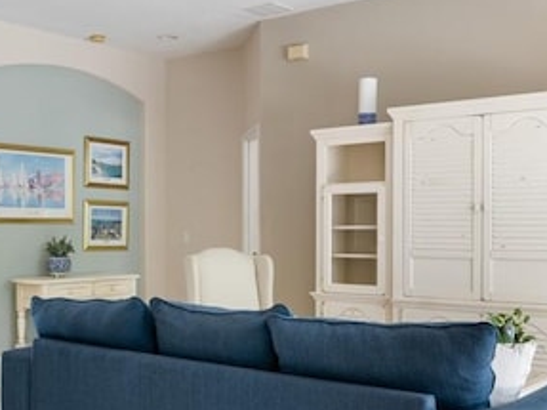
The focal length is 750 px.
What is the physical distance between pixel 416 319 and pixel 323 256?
0.86 meters

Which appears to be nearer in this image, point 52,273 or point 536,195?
point 536,195

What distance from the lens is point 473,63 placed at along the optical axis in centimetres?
532

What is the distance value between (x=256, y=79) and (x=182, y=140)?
4.64ft

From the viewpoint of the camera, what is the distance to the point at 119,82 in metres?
7.34

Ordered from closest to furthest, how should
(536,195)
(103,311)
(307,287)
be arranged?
(103,311), (536,195), (307,287)

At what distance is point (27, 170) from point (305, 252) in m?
2.57

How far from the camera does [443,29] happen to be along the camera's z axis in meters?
5.45

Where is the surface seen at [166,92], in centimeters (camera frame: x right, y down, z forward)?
(-110, -115, 779)

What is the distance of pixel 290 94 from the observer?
6.20 m

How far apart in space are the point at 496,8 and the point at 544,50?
0.45 metres

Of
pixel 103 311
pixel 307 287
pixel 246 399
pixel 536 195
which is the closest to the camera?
pixel 246 399

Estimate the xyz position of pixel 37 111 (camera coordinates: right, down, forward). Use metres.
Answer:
(-2.11, -0.83, 6.70)

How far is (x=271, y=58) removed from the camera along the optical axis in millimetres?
6315

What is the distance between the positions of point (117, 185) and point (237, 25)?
6.60ft

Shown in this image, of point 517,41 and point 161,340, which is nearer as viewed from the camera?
point 161,340

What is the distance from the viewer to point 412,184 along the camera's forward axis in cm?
490

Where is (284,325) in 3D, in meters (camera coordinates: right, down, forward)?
(0.04, 0.38, 2.37)

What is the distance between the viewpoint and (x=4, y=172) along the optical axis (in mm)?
6405

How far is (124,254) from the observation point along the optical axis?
292 inches

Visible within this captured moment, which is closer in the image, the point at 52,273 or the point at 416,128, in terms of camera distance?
the point at 416,128

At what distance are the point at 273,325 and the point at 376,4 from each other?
12.9ft

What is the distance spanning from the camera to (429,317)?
4806 mm
